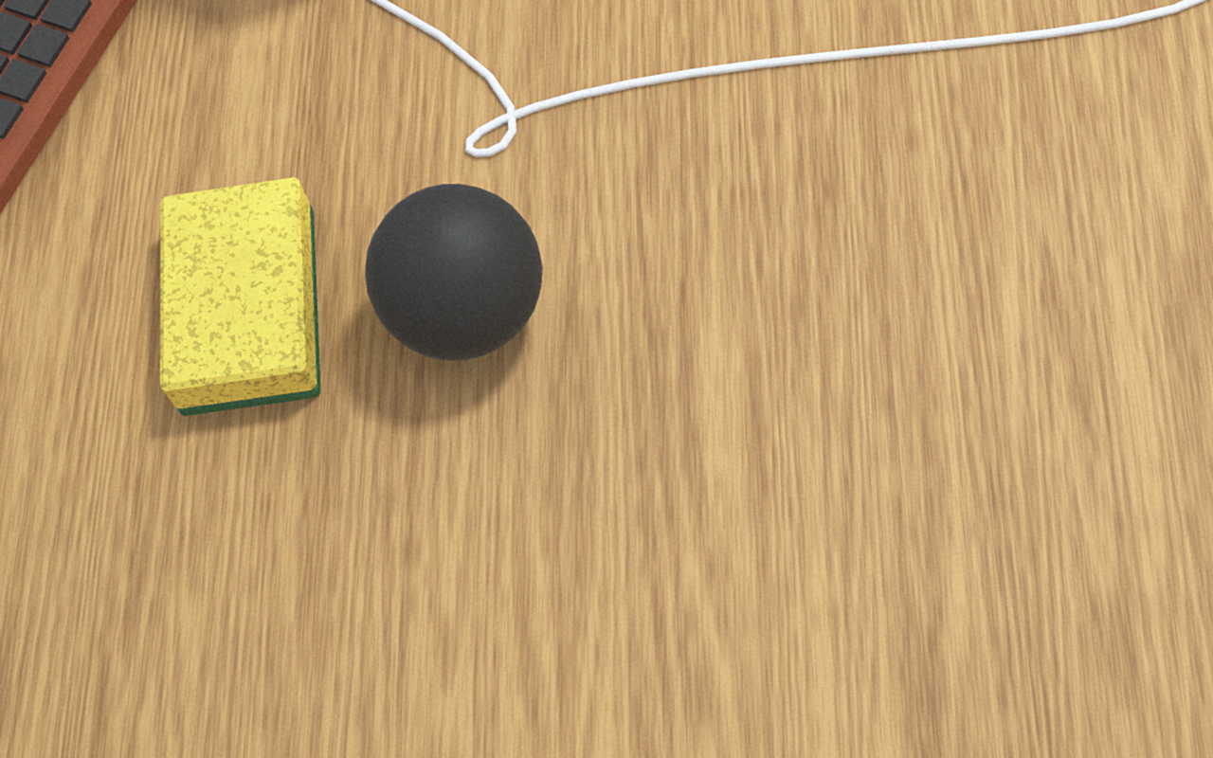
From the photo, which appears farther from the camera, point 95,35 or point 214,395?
point 95,35

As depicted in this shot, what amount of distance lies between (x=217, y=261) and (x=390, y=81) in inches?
4.58

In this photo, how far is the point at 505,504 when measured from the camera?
2.328 feet

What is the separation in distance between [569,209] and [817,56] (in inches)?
4.75

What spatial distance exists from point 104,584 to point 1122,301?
398 mm

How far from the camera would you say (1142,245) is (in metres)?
0.727

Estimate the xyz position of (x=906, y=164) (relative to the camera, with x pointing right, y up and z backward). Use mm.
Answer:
(119, 85, -754)

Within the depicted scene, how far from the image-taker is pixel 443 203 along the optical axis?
69.3cm

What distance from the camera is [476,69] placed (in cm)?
79.3

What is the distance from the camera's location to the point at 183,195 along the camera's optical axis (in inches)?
29.65

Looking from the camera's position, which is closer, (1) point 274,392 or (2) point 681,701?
(2) point 681,701

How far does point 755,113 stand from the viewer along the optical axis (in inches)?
30.37

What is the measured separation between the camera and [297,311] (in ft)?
2.378

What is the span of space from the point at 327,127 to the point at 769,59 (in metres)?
0.186

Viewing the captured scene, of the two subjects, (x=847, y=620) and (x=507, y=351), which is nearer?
(x=847, y=620)

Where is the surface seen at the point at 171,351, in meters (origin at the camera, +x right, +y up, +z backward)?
(-0.165, 0.011, -0.723)

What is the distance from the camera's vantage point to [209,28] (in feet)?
2.691

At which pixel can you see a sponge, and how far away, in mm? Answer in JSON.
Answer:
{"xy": [239, 297], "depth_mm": 730}
